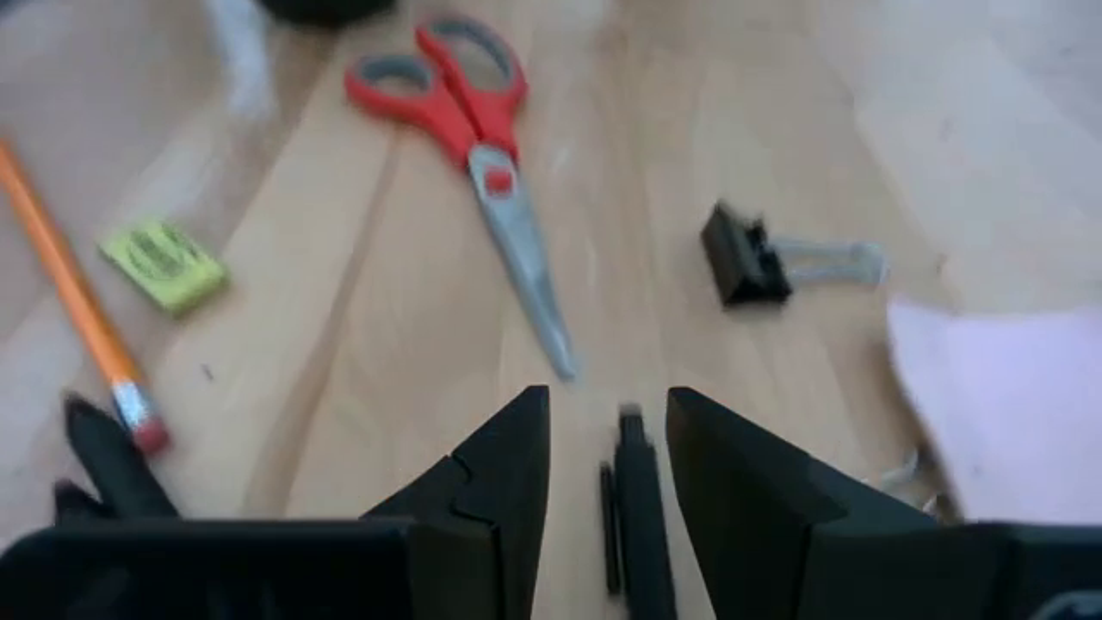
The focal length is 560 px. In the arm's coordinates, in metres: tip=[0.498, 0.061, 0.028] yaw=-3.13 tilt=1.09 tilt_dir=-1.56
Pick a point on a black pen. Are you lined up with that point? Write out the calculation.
Black pen: at (629, 507)
Spot straight below the gripper: (599, 478)
Offset right in the picture ~ 0.006 m
Offset up in the picture ~ -0.009 m
Picture right, in the arm's axes = (cos(yaw), sin(yaw)) = (cos(-3.13), sin(-3.13)) = (-1.000, -0.012)
Picture up, in the arm's axes = (-sin(yaw), cos(yaw)) = (0.012, -1.000)
Move = offset right * picture right + offset up * picture up = 0.006 * (-1.000, -0.012) + (-0.009) * (0.012, -1.000) = (-0.006, 0.009) m
Target = tip + move = (0.498, 0.061) + (-0.006, 0.009) = (0.492, 0.070) m
Distance to move = sqrt((-0.006)**2 + 0.009**2) = 0.011 m
Lined up (within 0.02 m)? 0.011 < 0.02, so yes
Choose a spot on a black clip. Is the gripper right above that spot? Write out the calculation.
Black clip: at (746, 259)
Spot straight below the gripper: (599, 478)
Offset right in the picture ~ 0.047 m
Offset up in the picture ~ 0.063 m
Picture right, in the arm's axes = (cos(yaw), sin(yaw)) = (cos(-3.13), sin(-3.13)) = (-1.000, -0.012)
Picture up, in the arm's axes = (-sin(yaw), cos(yaw)) = (0.012, -1.000)
Move = offset right * picture right + offset up * picture up = 0.047 * (-1.000, -0.012) + 0.063 * (0.012, -1.000) = (-0.046, -0.064) m
Target = tip + move = (0.498, 0.061) + (-0.046, -0.064) = (0.452, -0.003) m
Distance to move = sqrt((-0.046)**2 + (-0.064)**2) = 0.079 m
Lined up (within 0.02 m)? 0.079 >= 0.02, so no
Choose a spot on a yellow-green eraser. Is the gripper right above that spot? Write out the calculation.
Yellow-green eraser: at (160, 264)
Spot straight below the gripper: (599, 478)
Offset right in the picture ~ -0.132 m
Offset up in the picture ~ 0.065 m
Picture right, in the arm's axes = (cos(yaw), sin(yaw)) = (cos(-3.13), sin(-3.13)) = (-1.000, -0.012)
Picture up, in the arm's axes = (-sin(yaw), cos(yaw)) = (0.012, -1.000)
Move = offset right * picture right + offset up * picture up = -0.132 * (-1.000, -0.012) + 0.065 * (0.012, -1.000) = (0.133, -0.063) m
Target = tip + move = (0.498, 0.061) + (0.133, -0.063) = (0.631, -0.002) m
Distance to move = sqrt(0.133**2 + (-0.063)**2) = 0.147 m
Lined up (within 0.02 m)? 0.147 >= 0.02, so no
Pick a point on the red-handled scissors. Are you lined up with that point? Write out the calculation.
Red-handled scissors: at (460, 119)
Spot straight below the gripper: (599, 478)
Offset right in the picture ~ -0.047 m
Offset up in the picture ~ 0.142 m
Picture right, in the arm's axes = (cos(yaw), sin(yaw)) = (cos(-3.13), sin(-3.13)) = (-1.000, -0.012)
Picture up, in the arm's axes = (-sin(yaw), cos(yaw)) = (0.012, -1.000)
Move = offset right * picture right + offset up * picture up = -0.047 * (-1.000, -0.012) + 0.142 * (0.012, -1.000) = (0.049, -0.141) m
Target = tip + move = (0.498, 0.061) + (0.049, -0.141) = (0.547, -0.080) m
Distance to move = sqrt(0.049**2 + (-0.141)**2) = 0.149 m
Lined up (within 0.02 m)? 0.149 >= 0.02, so no
